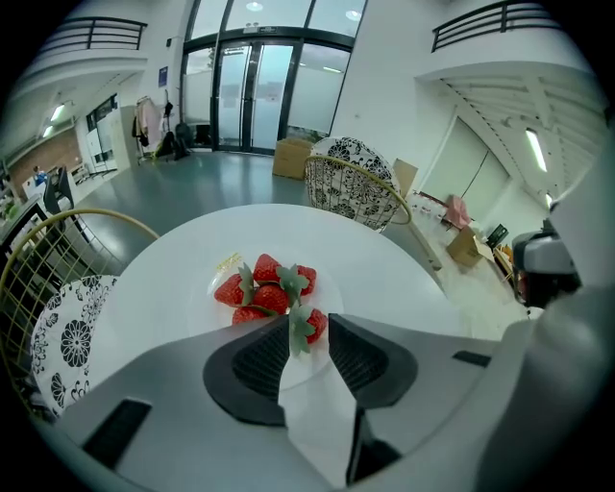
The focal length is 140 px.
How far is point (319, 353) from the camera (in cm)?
11.0
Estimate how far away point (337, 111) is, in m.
2.095
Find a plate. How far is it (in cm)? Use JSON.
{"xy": [208, 315], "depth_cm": 11.1}
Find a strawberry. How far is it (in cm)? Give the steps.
Position in the image: (270, 296)
Opposite edges: (256, 291), (288, 303)
Size in the image = √((288 − 256)² + (303 − 291)²) = 34 px
Real size ≈ 2.9 cm
Distance from the camera = focal length × real size / size in the image = 140 × 2.9 / 34 = 11.9 cm
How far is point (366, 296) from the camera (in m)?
0.171
